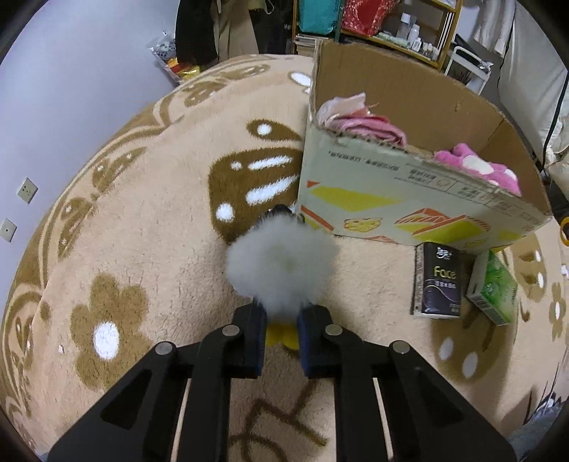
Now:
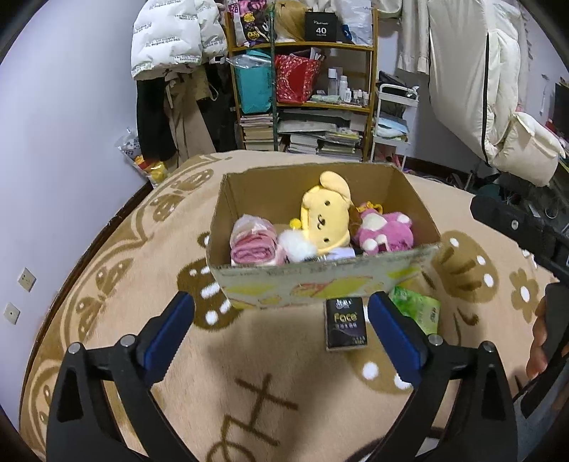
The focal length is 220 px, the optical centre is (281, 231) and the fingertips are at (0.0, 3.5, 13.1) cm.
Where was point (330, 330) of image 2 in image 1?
[427, 285]
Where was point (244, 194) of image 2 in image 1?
[336, 73]
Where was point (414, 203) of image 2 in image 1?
[521, 161]
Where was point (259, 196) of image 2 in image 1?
[352, 85]
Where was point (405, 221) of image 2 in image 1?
[512, 177]
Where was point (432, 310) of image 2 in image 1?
[513, 291]
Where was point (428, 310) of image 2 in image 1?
[511, 289]
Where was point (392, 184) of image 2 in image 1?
[496, 134]
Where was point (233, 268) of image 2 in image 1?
[365, 142]
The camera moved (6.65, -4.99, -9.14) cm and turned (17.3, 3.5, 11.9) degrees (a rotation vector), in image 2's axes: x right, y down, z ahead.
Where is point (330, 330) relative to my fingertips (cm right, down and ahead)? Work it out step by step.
Match in image 1: (427, 285)
Lens distortion: too large to triangulate
Depth ≈ 22.8 cm
Right of the camera ≈ 5.5 cm
Down from the camera ≈ 11.2 cm
From the fingertips = (right, down, depth) - fingertips = (5.5, 11.2, 22.8) - (0.0, 3.5, 13.1) = (5.5, 7.7, 9.7) cm
Would the fingertips close on that exact spot? no
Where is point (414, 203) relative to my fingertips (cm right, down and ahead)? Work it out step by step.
Match in image 1: (521, 161)
Lens distortion: too large to triangulate
Depth ≈ 24.4 cm
Right of the camera ≈ 17.1 cm
Down from the camera ≈ -3.6 cm
From the fingertips = (right, down, depth) - fingertips = (17.1, -3.6, 24.4) - (0.0, 3.5, 13.1) = (17.1, -7.1, 11.3) cm
Would the fingertips close on that exact spot? no
